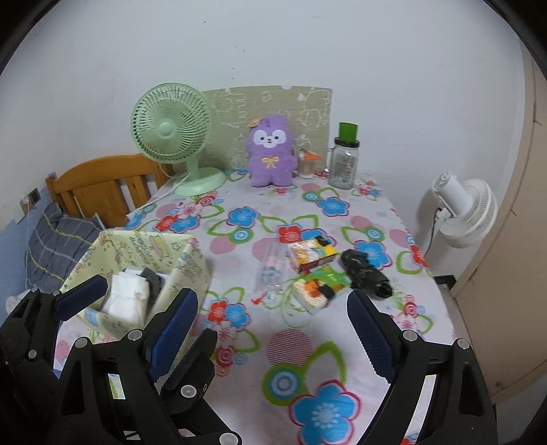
Can you work out the 3D position of the green fan relative to the camera? Please use x right, y down, z forward and give the numbers in cm.
Answer: (-22.9, -27.0, 38.9)
quick one: x, y, z of the purple plush from the camera in cm? axes x right, y down, z forward.
Answer: (0.2, -19.3, 55.0)
